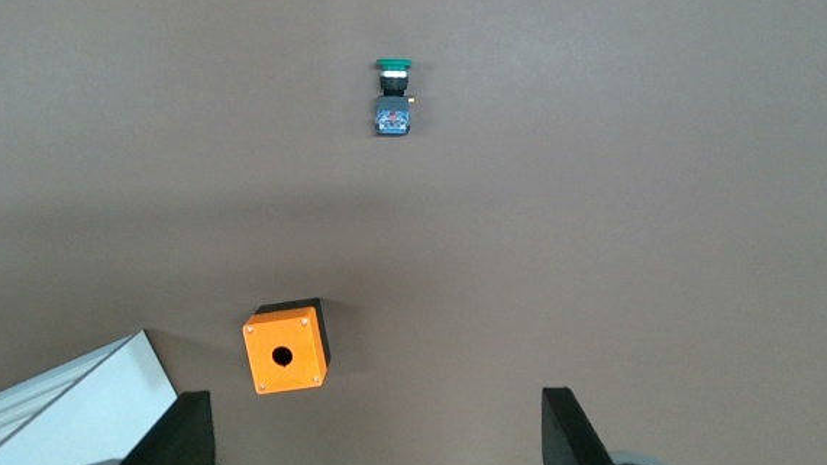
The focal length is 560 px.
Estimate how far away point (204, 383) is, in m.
0.665
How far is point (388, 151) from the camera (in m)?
0.618
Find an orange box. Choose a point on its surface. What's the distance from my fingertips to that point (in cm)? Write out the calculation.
Where the fingertips would meet: pixel (377, 399), depth: about 16.4 cm
Orange box: pixel (284, 336), depth: about 58.7 cm
Ahead = object depth - fingertip depth = 58.7 - 16.4 = 42.3 cm
Right of the fingertips: about -12.6 cm
Down from the fingertips: about 8.9 cm
Total distance = sqrt(ahead^2 + right^2 + down^2) = sqrt(42.3^2 + (-12.6)^2 + 8.9^2) = 45.0 cm
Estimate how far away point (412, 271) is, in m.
0.639
